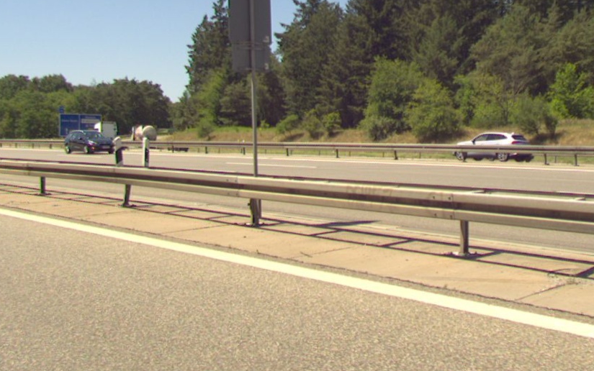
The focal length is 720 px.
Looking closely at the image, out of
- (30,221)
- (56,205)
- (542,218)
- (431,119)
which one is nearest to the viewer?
(542,218)

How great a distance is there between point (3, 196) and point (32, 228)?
6248 mm

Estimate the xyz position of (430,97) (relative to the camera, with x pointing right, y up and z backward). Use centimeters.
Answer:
(1457, 923, -7627)

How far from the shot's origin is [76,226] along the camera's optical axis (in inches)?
457

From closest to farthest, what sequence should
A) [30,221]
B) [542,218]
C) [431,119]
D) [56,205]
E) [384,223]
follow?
[542,218]
[384,223]
[30,221]
[56,205]
[431,119]

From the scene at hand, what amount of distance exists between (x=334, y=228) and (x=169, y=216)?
3.42 metres

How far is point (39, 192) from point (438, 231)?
1201cm

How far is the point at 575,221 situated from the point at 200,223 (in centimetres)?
632

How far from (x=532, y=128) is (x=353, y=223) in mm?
59227

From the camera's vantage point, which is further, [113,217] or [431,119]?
[431,119]

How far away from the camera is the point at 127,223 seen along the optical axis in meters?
11.8

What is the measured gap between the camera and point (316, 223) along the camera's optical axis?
11.2 metres

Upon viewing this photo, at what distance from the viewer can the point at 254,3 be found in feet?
35.8

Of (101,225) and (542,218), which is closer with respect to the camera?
(542,218)

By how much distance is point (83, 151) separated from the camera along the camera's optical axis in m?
48.6

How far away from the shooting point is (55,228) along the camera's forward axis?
11.5 m

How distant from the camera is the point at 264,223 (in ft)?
36.9

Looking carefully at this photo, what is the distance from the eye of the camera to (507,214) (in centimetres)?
726

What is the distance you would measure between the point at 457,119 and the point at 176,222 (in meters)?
64.7

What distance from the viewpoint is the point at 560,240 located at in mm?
9103

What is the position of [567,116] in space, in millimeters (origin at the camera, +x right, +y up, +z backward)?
(28454, 6919, -72946)

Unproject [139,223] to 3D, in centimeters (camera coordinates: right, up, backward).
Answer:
(-242, -57, -1152)

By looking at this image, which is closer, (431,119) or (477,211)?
(477,211)
